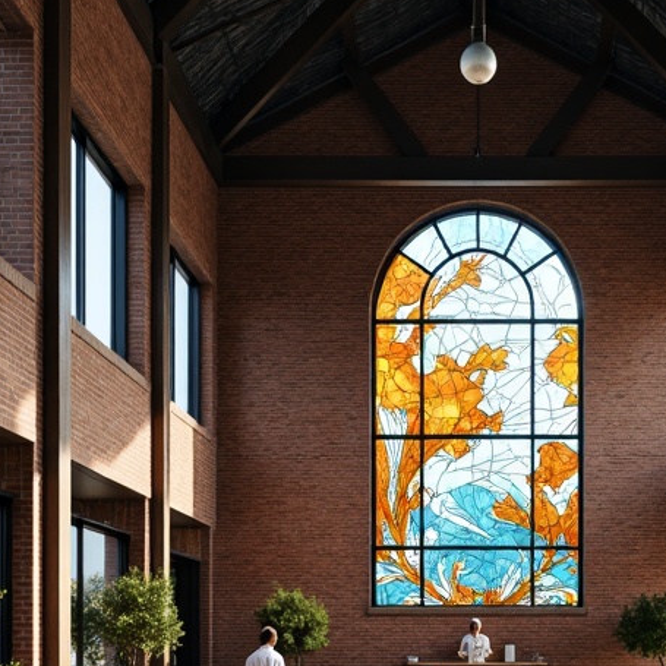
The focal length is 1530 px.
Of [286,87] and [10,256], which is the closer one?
[10,256]

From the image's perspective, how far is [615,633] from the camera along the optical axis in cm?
1906

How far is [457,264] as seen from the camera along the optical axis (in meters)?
20.7

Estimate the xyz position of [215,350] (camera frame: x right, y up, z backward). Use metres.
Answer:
(-1.52, -0.24, -20.25)

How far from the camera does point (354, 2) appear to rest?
57.4ft

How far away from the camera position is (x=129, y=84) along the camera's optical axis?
49.3ft

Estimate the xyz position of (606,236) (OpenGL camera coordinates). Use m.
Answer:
(3.64, 1.29, -20.29)

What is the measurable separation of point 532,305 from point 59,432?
9971 millimetres

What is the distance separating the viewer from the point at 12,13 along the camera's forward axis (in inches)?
453

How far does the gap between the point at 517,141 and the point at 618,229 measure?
5.82ft

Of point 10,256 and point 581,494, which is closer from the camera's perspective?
point 10,256

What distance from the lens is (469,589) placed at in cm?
1998

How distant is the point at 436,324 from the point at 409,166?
2186 millimetres

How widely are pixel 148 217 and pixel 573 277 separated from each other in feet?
22.0

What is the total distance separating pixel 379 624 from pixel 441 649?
2.86 ft

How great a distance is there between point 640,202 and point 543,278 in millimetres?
1625

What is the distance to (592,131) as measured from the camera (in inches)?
801

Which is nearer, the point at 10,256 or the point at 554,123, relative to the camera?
the point at 10,256

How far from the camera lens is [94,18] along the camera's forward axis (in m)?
13.5

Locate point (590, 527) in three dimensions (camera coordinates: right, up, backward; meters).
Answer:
(3.38, -2.55, -19.78)

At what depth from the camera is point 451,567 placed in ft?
65.8
